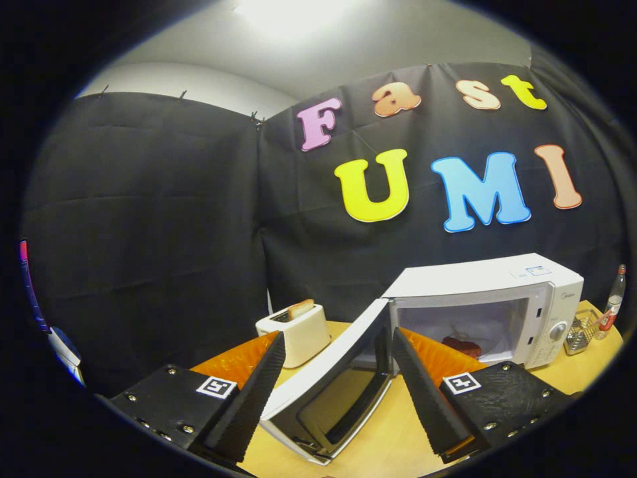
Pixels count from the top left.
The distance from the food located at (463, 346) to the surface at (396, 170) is 70.9 cm.
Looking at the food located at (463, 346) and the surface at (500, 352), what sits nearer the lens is the surface at (500, 352).
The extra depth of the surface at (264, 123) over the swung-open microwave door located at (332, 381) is 92.0 cm.
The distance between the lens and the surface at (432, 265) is 68.3 cm.
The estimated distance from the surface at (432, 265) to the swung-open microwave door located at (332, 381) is 63.6 cm.
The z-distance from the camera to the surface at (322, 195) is 93.4 cm.
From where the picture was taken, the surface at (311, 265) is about 95.0 cm away.
